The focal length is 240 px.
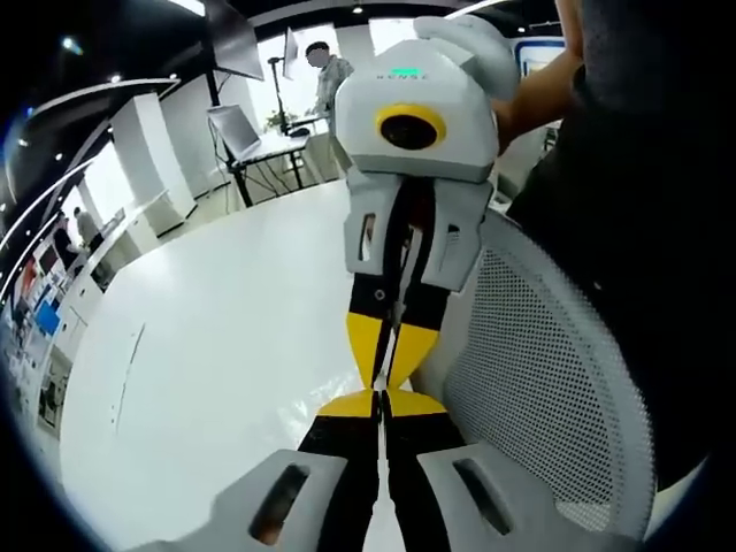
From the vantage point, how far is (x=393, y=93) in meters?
0.072

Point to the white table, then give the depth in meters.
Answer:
(219, 345), 0.328 meters

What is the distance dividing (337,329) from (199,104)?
16.631 ft

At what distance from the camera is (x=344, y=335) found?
0.318m

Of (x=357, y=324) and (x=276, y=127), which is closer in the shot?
(x=357, y=324)

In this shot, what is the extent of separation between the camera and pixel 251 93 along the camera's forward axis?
9.424ft

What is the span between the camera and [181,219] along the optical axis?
3050 millimetres

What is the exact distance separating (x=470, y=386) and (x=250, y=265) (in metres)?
0.468

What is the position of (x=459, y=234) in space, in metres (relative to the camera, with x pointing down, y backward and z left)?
(-0.023, -0.125, -0.045)

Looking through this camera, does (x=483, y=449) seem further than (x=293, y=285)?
No

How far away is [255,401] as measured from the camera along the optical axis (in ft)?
0.842

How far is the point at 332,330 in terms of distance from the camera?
32.6 cm

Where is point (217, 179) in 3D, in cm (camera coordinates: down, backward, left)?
(-189.8, -377.7, 307.6)

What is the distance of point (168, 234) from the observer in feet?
9.722

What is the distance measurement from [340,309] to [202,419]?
0.889ft

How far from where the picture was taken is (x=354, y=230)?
138 millimetres

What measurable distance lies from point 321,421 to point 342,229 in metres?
0.461

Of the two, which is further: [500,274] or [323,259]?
[323,259]
